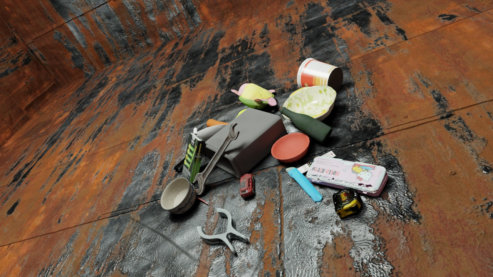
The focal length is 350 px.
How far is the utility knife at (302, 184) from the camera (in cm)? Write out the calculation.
Opposite edges: (289, 167), (321, 201)
Real size across the view ≈ 12.4 cm
Size in the image = sqrt((321 - 289)^2 + (201 - 167)^2) = 47 px
Depth = focal length * real size / size in the image = 350 * 12.4 / 47 = 92.3 cm
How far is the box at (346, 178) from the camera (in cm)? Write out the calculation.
Opposite edges: (310, 165), (385, 183)
Real size across the view ≈ 19.5 cm
Size in the image = sqrt((385 - 310)^2 + (183 - 165)^2) = 77 px
Depth = focal length * real size / size in the image = 350 * 19.5 / 77 = 88.6 cm
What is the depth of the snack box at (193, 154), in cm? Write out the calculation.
Opposite edges: (197, 135), (188, 181)
Real size across the view ≈ 15.7 cm
Size in the image = sqrt((197 - 188)^2 + (181 - 135)^2) = 47 px
Depth = focal length * real size / size in the image = 350 * 15.7 / 47 = 116.9 cm
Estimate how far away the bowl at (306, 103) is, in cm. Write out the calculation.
Opposite edges: (291, 93), (333, 107)
Real size across the view ≈ 14.8 cm
Size in the image = sqrt((333 - 291)^2 + (107 - 93)^2) = 44 px
Depth = focal length * real size / size in the image = 350 * 14.8 / 44 = 117.7 cm
